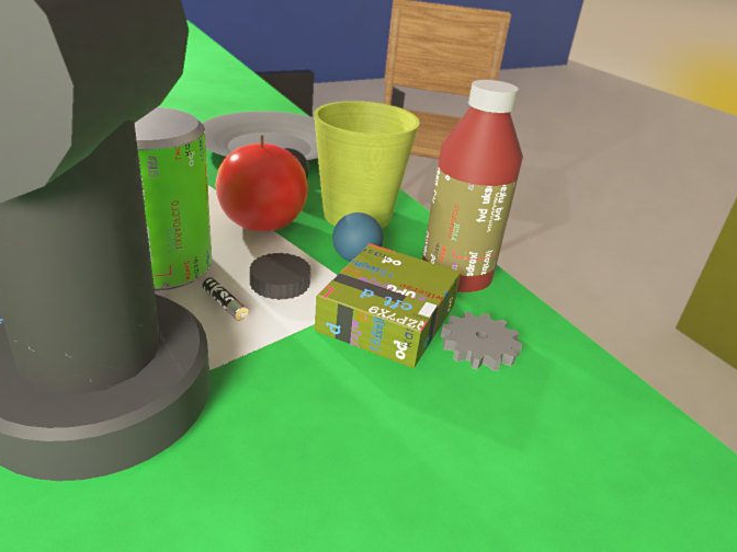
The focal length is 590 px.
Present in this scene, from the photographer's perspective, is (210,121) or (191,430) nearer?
(191,430)

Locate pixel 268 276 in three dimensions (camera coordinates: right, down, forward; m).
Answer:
(-0.071, 0.000, 0.419)

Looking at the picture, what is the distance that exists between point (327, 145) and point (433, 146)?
160.3 cm

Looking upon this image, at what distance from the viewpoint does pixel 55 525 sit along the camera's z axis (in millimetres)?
258

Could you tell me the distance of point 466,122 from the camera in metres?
0.401

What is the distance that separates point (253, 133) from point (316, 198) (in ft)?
0.579

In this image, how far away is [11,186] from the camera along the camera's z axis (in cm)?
20.2

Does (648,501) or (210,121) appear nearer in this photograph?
(648,501)

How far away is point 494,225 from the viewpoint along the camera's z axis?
1.387 ft

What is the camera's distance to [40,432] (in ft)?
0.846

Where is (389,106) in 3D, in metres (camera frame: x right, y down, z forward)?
(0.019, -0.149, 0.523)

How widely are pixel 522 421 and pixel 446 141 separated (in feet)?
0.631

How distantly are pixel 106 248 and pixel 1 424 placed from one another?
0.311 ft

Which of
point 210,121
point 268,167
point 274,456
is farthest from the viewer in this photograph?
point 210,121

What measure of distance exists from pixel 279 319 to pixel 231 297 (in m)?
0.035

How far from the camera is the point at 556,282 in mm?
2241

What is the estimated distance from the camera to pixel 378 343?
1.222ft

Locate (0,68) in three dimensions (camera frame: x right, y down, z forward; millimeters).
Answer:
(-114, -64, 180)

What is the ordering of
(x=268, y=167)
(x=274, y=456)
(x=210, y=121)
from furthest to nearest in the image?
1. (x=210, y=121)
2. (x=268, y=167)
3. (x=274, y=456)

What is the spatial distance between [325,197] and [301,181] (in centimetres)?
4.3

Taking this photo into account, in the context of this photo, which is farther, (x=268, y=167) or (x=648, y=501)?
(x=268, y=167)

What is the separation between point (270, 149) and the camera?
0.471m

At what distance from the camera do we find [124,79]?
8.43 inches
